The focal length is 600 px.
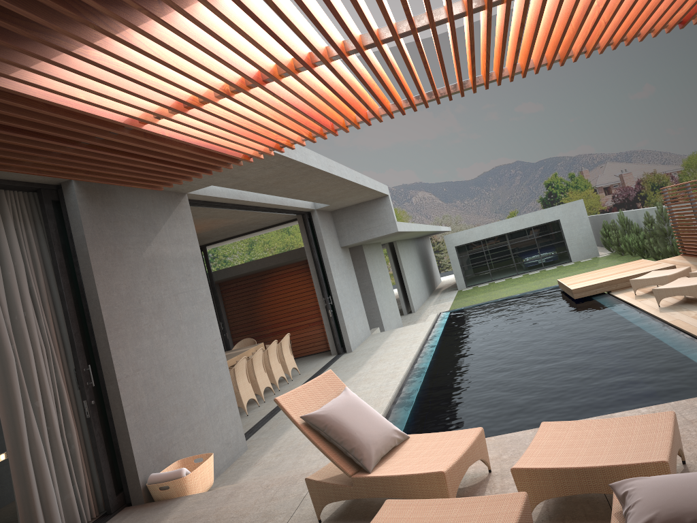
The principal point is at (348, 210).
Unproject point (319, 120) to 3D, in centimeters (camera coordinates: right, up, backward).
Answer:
(-25, 77, -510)

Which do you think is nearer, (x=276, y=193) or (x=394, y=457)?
(x=394, y=457)

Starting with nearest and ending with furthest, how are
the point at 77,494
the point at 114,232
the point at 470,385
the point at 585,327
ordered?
the point at 77,494, the point at 114,232, the point at 470,385, the point at 585,327

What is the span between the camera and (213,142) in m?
4.80

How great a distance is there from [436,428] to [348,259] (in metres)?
9.25

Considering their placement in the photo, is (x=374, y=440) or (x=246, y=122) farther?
(x=246, y=122)

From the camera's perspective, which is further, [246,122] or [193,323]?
[193,323]

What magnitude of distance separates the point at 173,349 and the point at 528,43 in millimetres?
4611

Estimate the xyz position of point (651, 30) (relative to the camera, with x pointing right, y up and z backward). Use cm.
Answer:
(255, 152, -507)

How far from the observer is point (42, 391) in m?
5.01

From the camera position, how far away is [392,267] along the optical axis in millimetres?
24420

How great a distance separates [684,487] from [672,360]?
4.83 m

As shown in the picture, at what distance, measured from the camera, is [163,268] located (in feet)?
21.7

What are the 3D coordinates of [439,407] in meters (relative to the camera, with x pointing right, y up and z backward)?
(1.06, -2.30, -7.04)

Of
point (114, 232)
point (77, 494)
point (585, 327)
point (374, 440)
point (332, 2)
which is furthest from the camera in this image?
point (585, 327)

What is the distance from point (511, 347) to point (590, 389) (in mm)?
3132

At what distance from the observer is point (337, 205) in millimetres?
14075

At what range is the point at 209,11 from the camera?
285 centimetres

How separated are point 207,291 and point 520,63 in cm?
456

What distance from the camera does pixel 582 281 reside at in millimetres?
13029

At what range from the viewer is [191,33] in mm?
2865

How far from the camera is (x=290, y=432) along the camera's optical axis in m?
7.64

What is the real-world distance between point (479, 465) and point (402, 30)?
294 cm
